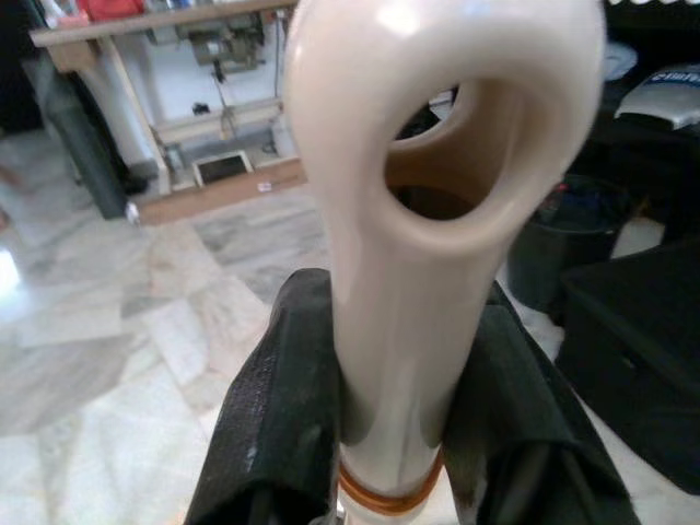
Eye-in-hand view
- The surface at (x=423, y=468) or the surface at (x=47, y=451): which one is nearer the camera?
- The surface at (x=423, y=468).
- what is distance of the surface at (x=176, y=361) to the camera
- Approx. 1.165m.
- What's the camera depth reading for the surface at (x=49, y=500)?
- Approx. 0.900m.
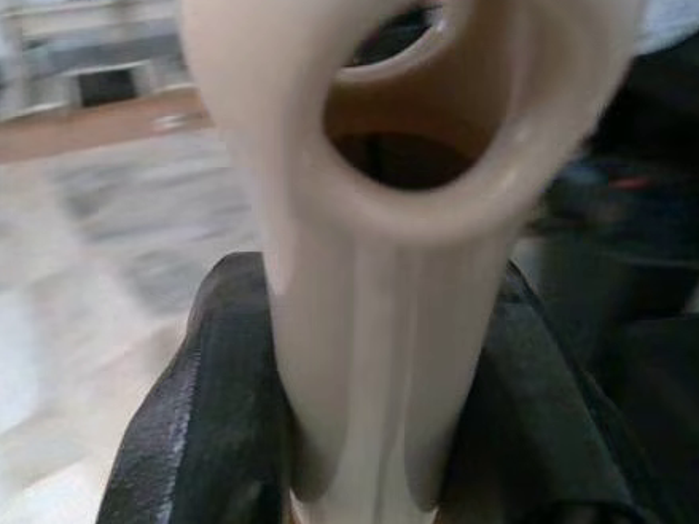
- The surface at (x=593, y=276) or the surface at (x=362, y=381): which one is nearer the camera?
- The surface at (x=362, y=381).
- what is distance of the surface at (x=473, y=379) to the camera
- Approx. 0.072m.
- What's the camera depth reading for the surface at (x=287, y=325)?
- Approx. 0.061m.
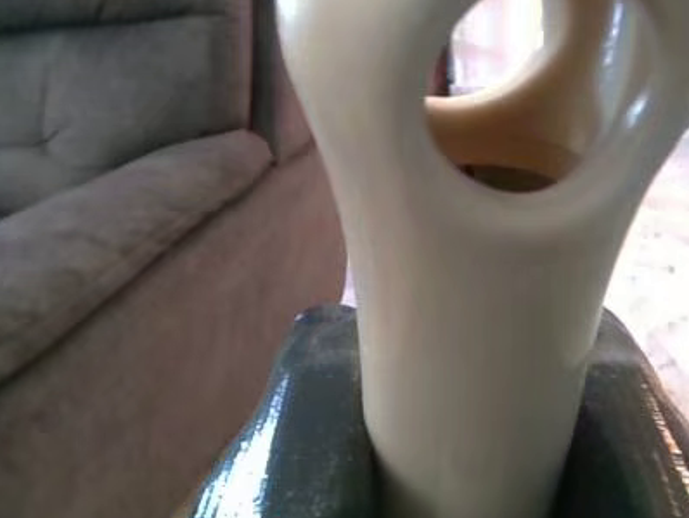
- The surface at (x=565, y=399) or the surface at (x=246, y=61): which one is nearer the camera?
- The surface at (x=565, y=399).
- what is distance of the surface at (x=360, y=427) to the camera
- Approx. 0.065m.
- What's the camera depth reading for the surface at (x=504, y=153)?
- Approx. 0.064m.
